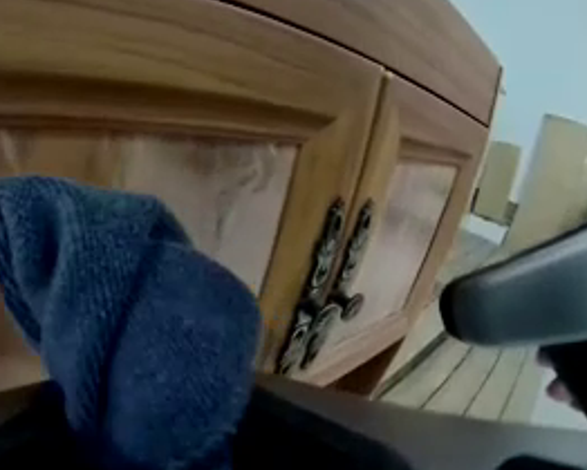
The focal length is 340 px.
Operator: What is the distance between the point at (162, 155) and the point at (220, 139), measured point to point? In centimeters, please. No need to be exact. Use a full sentence.
Robot: The estimated distance from the point at (220, 139) to the point at (162, 155) is 3 cm.
Operator: What's the as-the-crow-flies distance from the dark blue cloth @ (124, 354) to the point at (290, 354)? In centimeters, please. No need to be exact. Use a full sentence.
Robot: The distance separating the dark blue cloth @ (124, 354) and the point at (290, 354) is roughly 20 cm.
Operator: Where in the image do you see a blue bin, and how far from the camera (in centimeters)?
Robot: I can't find the blue bin in this picture.
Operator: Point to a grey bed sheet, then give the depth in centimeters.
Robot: I can't tell, because I don't see any grey bed sheet.
Operator: From where this photo was taken, how far away is the point at (189, 166)? In centimeters, please. No need to be exact. Use a full sentence.
Robot: From where the picture was taken, the point at (189, 166) is about 13 cm away.
